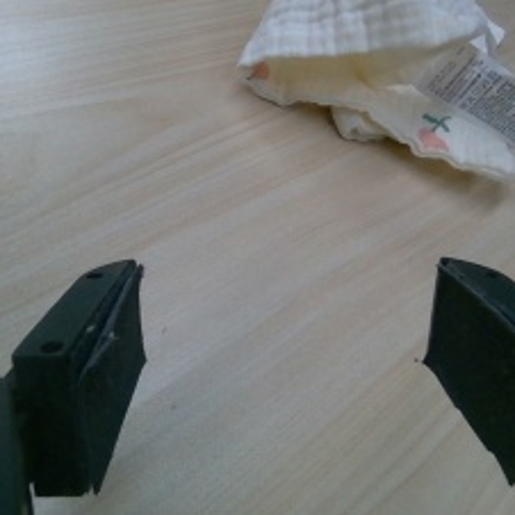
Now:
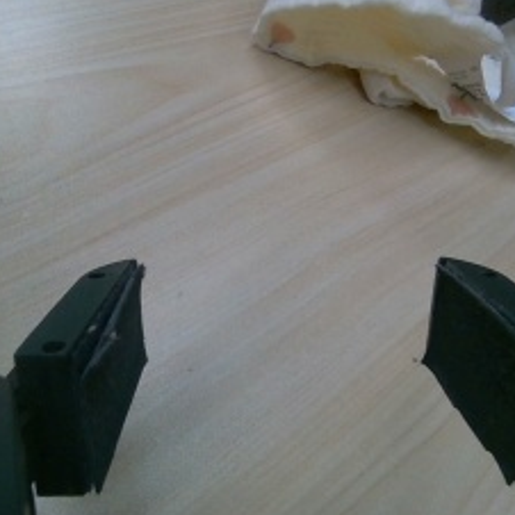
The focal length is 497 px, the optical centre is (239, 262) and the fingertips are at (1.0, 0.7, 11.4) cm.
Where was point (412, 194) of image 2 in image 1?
[391, 229]
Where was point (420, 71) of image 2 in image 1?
[390, 105]
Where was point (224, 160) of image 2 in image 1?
[209, 194]
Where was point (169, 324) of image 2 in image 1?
[156, 359]
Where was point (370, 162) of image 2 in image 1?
[348, 198]
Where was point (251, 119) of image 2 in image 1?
[236, 153]
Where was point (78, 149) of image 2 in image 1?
[65, 183]
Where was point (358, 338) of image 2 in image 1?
[343, 372]
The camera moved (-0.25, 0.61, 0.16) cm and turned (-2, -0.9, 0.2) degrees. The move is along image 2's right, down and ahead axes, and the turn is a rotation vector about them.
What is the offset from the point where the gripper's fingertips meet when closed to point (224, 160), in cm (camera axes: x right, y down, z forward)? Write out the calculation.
Match in image 1: (209, 194)
Lens distortion: small
With the camera's turn undone = (209, 194) rotated by (2, 0.9, -0.2) degrees = (216, 176)
Disparity in y = 176 − 160 = 16 px
Pixels from centre = 176 − 262 = -86 px
Depth = (focal length × move down − pixels from centre × move ahead) / disparity = (497 × 0.61 − (-86) × 0.16) / 16 = (303.17 − (-13.76)) / 16 = 316.93 / 16 = 19.8 cm
Right of the camera = (x − centre x) × depth / focal length = (224 − 239) × 19.8 / 497 = -0.6 cm
Down from the camera = (y − centre y) × depth / focal length = (160 − 262) × 19.8 / 497 = -4.1 cm
Offset = (right, down, depth) − fingertips = (-0.6, -4.1, 19.8) − (1.0, 0.7, 11.4) = (-1.6, -4.8, 8.4) cm
Between the fingers? no
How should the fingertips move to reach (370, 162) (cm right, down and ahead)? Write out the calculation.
Match in image 1: (348, 198)
Lens distortion: small, but the shift is too small to rely on once the turn is undone
Depth by eye ≈ 21.5 cm
Right of the camera = (x − centre x) × depth / focal length = (370 − 239) × 21.5 / 497 = 5.7 cm
Down from the camera = (y − centre y) × depth / focal length = (162 − 262) × 21.5 / 497 = -4.3 cm
Offset = (right, down, depth) − fingertips = (5.7, -4.3, 21.5) − (1.0, 0.7, 11.4) = (4.7, -5.0, 10.1) cm
Between the fingers? no
